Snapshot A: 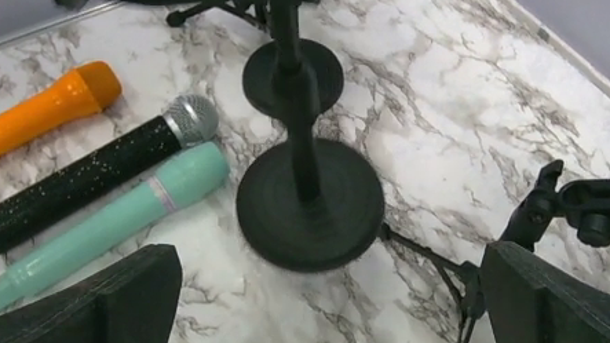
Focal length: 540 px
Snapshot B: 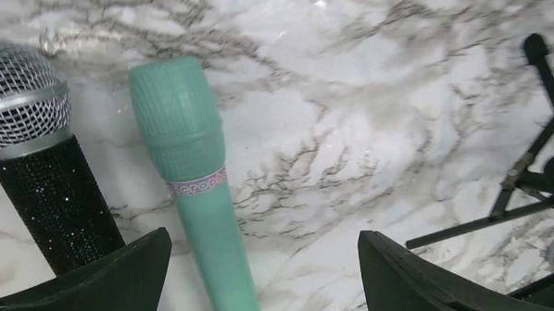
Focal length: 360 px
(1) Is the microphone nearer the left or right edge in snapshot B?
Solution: Left.
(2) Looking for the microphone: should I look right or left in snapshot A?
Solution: Left.
